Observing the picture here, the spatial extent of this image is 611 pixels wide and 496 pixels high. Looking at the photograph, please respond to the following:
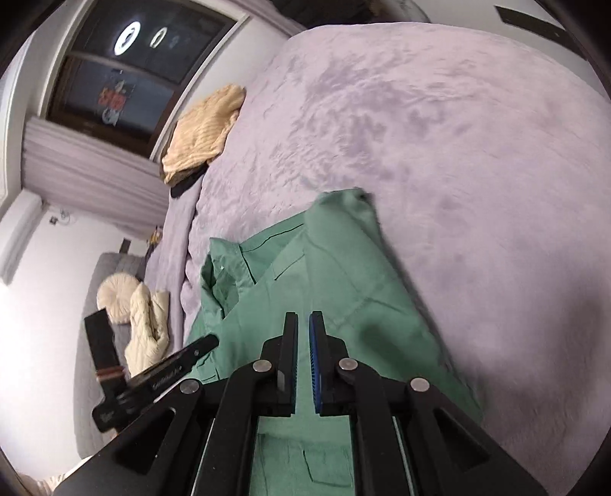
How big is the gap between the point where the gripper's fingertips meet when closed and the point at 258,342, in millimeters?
153

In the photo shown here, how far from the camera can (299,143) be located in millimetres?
349

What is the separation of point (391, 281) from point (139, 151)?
2317 mm

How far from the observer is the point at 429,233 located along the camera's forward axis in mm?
155

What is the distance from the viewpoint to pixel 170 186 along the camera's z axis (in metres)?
0.95

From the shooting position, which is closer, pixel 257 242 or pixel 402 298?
pixel 402 298

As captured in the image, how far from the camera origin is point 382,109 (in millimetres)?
209

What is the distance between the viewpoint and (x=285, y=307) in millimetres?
241

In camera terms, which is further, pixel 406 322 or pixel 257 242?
pixel 257 242

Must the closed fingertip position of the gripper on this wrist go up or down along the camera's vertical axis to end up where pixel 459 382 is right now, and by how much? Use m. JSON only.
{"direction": "down", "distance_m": 0.039}

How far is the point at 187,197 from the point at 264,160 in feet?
1.99

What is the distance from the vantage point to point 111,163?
1.37m

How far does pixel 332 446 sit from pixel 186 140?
43.44 inches

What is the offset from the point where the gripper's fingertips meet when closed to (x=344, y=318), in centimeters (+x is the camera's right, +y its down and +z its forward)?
(3.1, 0.6, 3.7)

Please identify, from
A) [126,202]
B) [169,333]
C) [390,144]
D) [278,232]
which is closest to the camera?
[390,144]

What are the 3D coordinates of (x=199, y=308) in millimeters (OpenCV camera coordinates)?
(-203, 96, 439)

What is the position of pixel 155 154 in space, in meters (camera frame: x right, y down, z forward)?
(-1.278, -0.942, 1.640)

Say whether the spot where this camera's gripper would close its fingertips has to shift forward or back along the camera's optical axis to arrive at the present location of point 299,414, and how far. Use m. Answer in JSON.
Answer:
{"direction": "forward", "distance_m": 0.062}

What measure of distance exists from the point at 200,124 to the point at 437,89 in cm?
98.2

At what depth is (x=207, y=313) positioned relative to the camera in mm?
396

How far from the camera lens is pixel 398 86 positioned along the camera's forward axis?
0.19 m

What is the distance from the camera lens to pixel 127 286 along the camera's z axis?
136.4cm

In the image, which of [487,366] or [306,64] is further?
[306,64]

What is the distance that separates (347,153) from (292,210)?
0.322 feet

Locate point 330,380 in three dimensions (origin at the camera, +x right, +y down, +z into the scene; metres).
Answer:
(0.011, 0.043, 0.076)

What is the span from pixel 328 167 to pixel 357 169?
4.7 centimetres

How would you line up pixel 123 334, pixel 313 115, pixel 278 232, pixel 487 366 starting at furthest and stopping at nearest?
pixel 123 334, pixel 313 115, pixel 278 232, pixel 487 366
